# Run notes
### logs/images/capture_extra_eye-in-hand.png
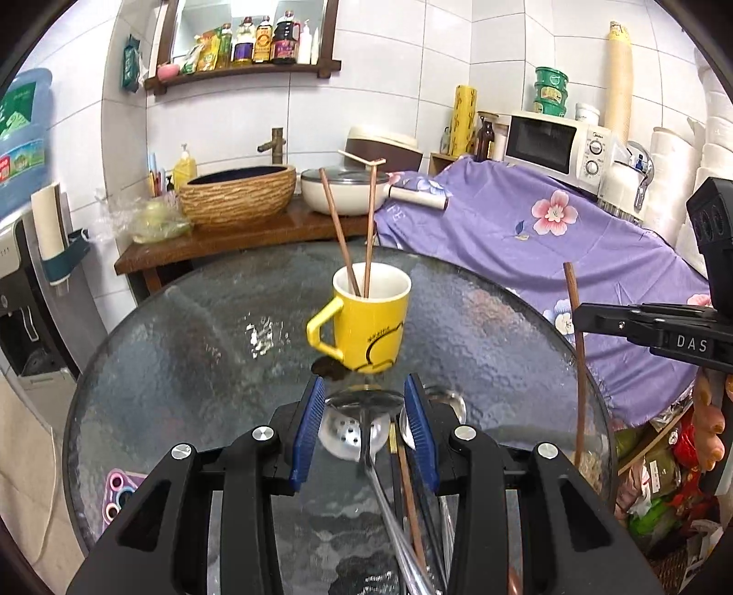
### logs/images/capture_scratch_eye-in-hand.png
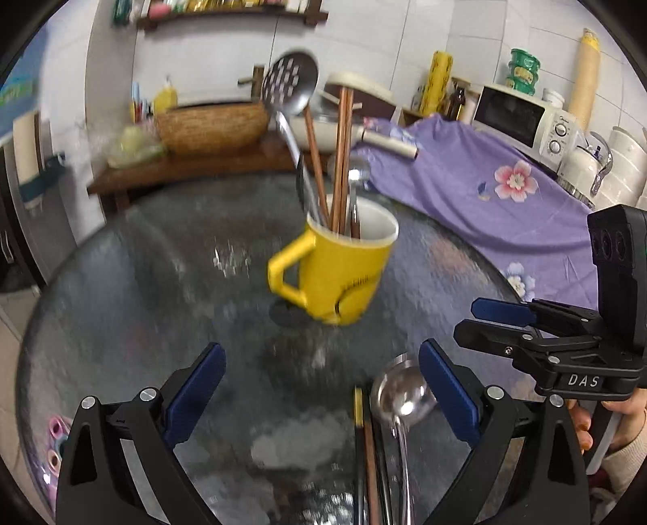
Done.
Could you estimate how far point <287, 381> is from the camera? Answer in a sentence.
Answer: Point <287, 381> lies at roughly 19.8 cm from the camera.
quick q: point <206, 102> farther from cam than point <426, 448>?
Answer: yes
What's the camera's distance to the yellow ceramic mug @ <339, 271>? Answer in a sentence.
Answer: The distance between the lens and the yellow ceramic mug @ <339, 271> is 20.3 cm.
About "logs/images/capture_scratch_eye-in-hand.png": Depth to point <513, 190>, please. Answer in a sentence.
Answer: The z-distance from the camera to point <513, 190> is 59.1 cm.
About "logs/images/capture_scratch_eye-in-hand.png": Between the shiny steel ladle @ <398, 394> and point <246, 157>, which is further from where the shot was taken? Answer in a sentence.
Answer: From the camera's viewpoint, the farther of point <246, 157> and the shiny steel ladle @ <398, 394> is point <246, 157>.
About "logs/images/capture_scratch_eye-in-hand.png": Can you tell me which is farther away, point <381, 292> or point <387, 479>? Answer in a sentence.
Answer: Between point <381, 292> and point <387, 479>, the more distant from the lens is point <381, 292>.
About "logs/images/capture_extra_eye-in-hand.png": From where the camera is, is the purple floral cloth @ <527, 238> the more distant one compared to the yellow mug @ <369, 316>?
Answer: yes
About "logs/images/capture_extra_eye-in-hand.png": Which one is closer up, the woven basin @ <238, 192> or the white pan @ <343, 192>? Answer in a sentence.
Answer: In the depth comparison of the woven basin @ <238, 192> and the white pan @ <343, 192>, the closer one is the woven basin.
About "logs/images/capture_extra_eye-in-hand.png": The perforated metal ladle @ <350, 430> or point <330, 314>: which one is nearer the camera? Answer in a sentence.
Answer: Depth-wise, of the perforated metal ladle @ <350, 430> and point <330, 314>, the nearer is the perforated metal ladle @ <350, 430>.
